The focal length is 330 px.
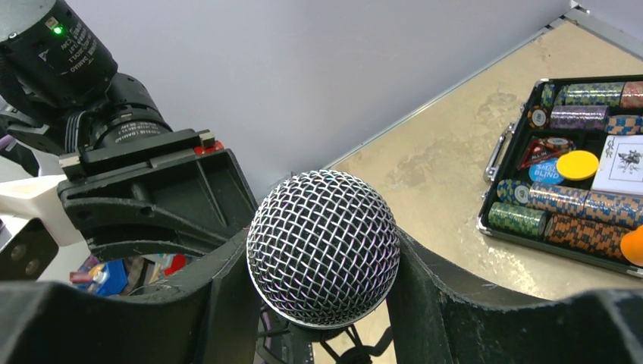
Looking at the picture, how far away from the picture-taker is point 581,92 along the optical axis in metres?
0.506

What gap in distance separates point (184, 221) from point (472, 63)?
0.759 m

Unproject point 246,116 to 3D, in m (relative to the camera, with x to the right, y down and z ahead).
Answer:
(-0.188, -0.162, 0.763)

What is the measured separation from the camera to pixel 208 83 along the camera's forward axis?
0.693 meters

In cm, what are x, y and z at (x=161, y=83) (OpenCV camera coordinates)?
(-34.4, -21.3, 67.7)

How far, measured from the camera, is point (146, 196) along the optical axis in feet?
0.650

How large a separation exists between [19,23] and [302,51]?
1.758ft

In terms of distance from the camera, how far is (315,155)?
882mm

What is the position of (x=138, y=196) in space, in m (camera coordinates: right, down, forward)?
(-0.114, 0.006, 0.196)

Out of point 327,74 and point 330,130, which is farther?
point 330,130

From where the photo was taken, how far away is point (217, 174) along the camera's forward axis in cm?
22.4

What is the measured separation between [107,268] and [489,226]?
1.574m

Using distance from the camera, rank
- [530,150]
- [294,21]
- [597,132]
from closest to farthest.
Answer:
[597,132], [530,150], [294,21]

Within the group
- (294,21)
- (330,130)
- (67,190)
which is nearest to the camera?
(67,190)

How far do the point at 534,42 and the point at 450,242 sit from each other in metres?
0.460

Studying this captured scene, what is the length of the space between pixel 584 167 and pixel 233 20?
2.077ft

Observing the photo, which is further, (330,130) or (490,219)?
(330,130)

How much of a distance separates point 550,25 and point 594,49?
0.458 ft

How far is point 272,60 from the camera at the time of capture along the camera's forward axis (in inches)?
26.75

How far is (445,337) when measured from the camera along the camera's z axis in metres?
0.070

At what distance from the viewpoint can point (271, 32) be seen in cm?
63.9

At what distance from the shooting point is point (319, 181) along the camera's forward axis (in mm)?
101

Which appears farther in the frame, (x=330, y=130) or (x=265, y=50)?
(x=330, y=130)
